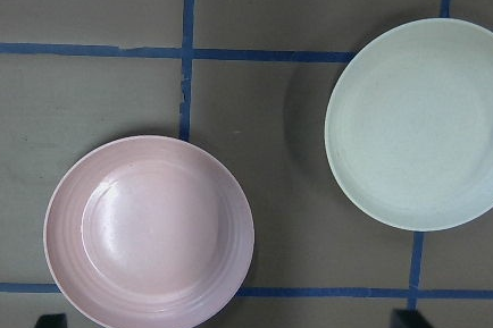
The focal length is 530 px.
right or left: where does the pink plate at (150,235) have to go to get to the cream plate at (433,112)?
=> Right.
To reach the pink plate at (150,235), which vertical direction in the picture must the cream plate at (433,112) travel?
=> Down.
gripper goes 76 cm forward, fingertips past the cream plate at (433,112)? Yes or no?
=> Yes.
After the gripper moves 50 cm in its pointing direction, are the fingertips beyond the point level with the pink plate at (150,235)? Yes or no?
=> Yes.
